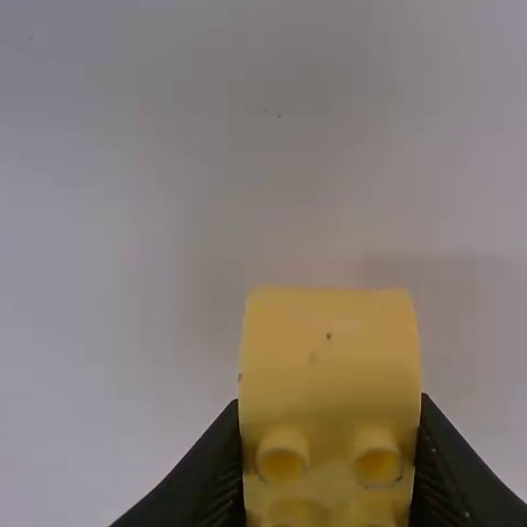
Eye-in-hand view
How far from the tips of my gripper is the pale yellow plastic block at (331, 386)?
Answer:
It's 2.2 centimeters.
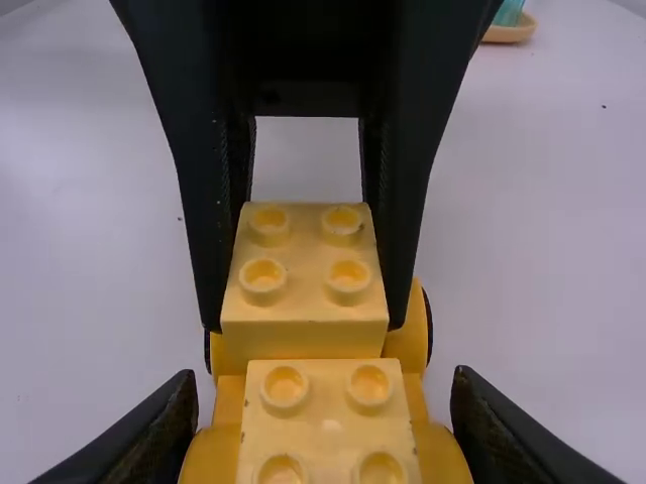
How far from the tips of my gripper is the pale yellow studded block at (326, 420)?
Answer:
It's 2.5 centimeters.
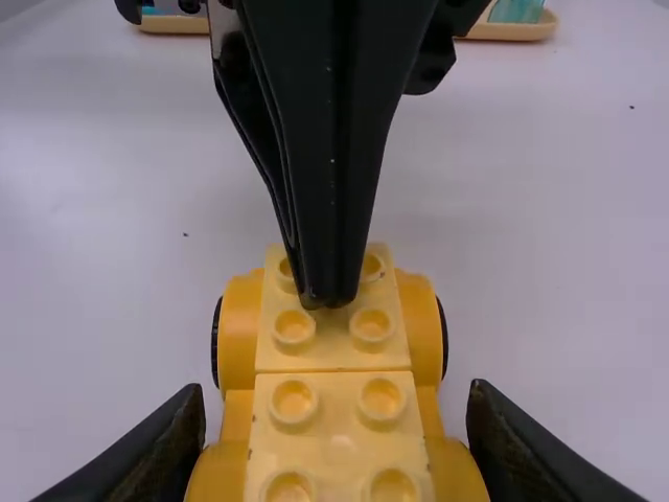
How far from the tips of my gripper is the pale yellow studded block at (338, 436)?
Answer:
It's 2.4 centimeters.
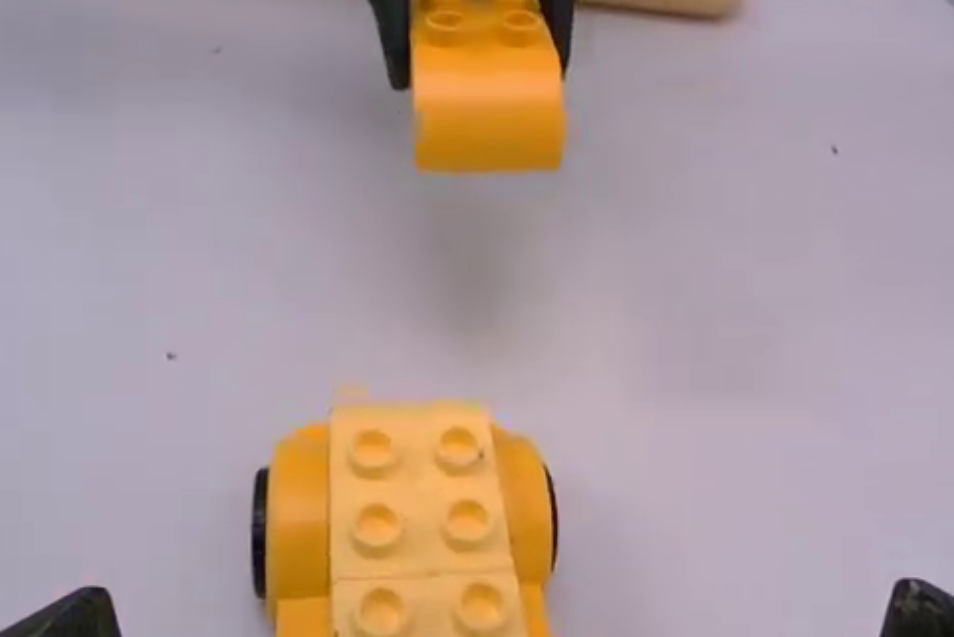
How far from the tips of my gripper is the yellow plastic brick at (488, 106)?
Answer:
It's 10.9 centimeters.
